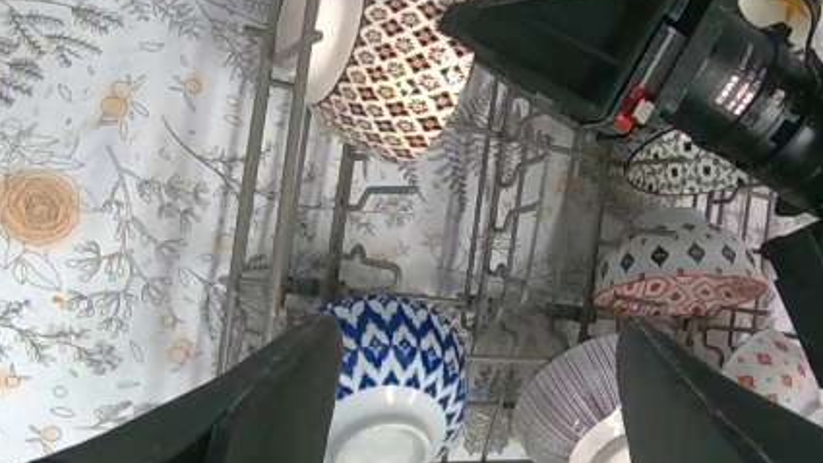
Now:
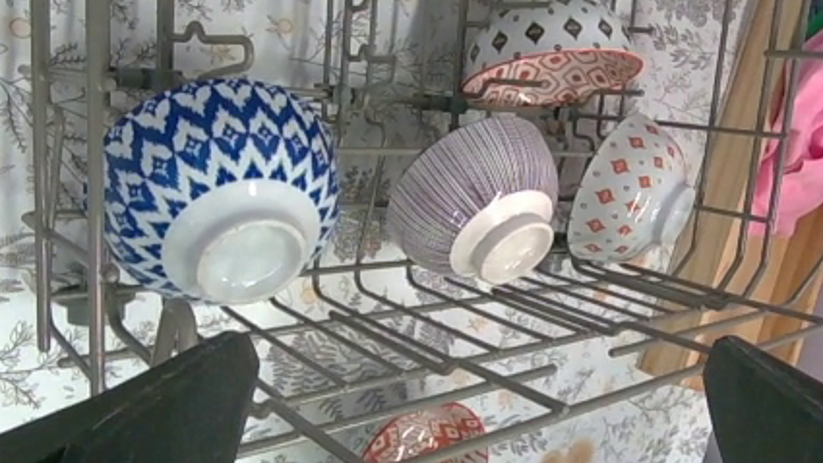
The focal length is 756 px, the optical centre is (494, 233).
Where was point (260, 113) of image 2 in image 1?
[403, 327]
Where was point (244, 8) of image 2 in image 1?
[404, 225]
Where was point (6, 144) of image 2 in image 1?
[200, 334]
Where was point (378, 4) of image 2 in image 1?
[519, 225]
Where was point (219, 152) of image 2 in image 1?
[365, 360]
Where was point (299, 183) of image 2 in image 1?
[430, 390]
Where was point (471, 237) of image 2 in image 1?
[590, 446]
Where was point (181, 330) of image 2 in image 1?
out of view
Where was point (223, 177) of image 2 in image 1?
[365, 382]
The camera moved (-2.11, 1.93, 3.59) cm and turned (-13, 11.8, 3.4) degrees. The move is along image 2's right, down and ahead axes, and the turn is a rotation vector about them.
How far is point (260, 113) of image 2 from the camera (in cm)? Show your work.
Match in image 1: (403, 327)
Lens distortion: small
Without the rotation = (403, 327) rotated by (13, -11.8, -3.4) degrees = (240, 165)
Disparity in y = 165 - 113 = 52 px
Pixels from centre = 165 - 233 = -68 px
Depth = (focal length * move down - pixels from centre * move ahead) / disparity = (756 * 1.93 - (-68) * 3.59) / 52 = (1459.08 - (-244.12)) / 52 = 1703.2 / 52 = 32.8 cm
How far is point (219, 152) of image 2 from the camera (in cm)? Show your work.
Match in image 1: (365, 360)
Lens distortion: small
Without the rotation = (365, 360) rotated by (13, -11.8, -3.4) degrees = (202, 202)
Disparity in y = 202 - 152 = 50 px
Pixels from centre = 202 - 233 = -31 px
Depth = (focal length * move down - pixels from centre * move ahead) / disparity = (756 * 1.93 - (-31) * 3.59) / 50 = (1459.08 - (-111.29)) / 50 = 1570.37 / 50 = 31.4 cm
